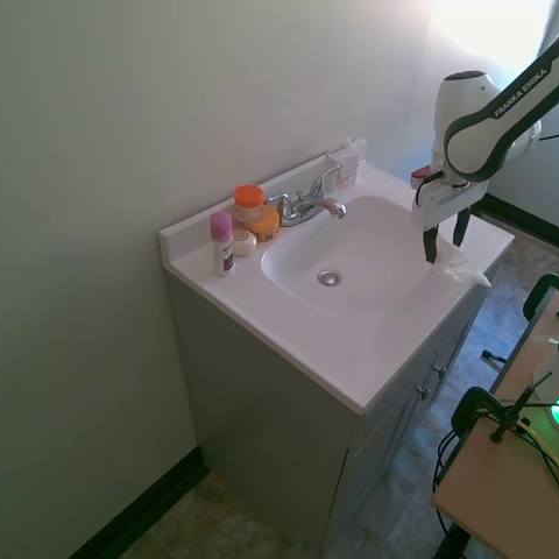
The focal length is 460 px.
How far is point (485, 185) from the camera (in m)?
0.922
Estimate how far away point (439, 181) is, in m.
0.833
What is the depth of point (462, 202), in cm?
89.2
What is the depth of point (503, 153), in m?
0.656
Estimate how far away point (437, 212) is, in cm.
84.5
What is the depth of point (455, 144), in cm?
68.3
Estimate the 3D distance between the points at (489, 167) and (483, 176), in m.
0.020
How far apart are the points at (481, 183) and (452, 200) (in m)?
0.094
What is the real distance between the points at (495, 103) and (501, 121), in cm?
2.7
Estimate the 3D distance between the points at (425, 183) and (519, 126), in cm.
20.9
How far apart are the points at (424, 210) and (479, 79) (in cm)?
22.6
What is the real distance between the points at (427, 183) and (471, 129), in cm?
15.7
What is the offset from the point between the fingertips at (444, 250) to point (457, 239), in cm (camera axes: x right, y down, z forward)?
3.0, -2.6, 1.3
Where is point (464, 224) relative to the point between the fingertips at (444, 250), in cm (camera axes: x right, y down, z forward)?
3.8, -5.5, -1.4
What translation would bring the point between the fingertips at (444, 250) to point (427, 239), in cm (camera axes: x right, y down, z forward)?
-4.5, -1.9, -6.0
